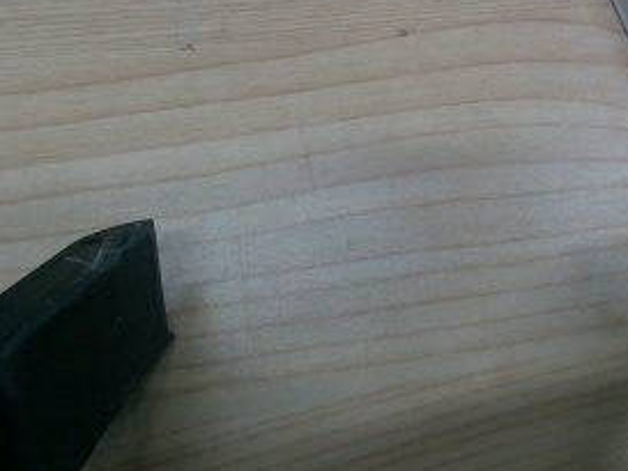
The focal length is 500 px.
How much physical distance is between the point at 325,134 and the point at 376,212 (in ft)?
0.076

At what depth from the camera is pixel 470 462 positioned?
0.086 meters

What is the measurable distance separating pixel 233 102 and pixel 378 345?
0.067 metres

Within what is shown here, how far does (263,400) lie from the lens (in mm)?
93

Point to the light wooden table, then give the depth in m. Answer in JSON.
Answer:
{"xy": [332, 122], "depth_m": 0.116}

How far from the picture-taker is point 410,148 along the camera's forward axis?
11.2 centimetres

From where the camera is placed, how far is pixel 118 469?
9.1cm

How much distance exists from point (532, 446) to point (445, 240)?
0.042 meters

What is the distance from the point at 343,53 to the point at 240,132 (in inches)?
1.32

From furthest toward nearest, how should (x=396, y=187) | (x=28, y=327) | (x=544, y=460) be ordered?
1. (x=396, y=187)
2. (x=544, y=460)
3. (x=28, y=327)

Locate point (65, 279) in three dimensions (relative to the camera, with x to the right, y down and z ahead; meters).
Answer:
(-0.033, 0.006, 0.071)

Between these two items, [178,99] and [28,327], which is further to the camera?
[178,99]

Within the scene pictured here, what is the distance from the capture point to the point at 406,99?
117 mm

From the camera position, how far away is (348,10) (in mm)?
130

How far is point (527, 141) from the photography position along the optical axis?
0.110 m

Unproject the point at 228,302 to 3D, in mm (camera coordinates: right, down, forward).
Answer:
(-17, 13, 101)

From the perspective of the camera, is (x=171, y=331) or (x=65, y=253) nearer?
(x=65, y=253)

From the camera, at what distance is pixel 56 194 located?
114 millimetres
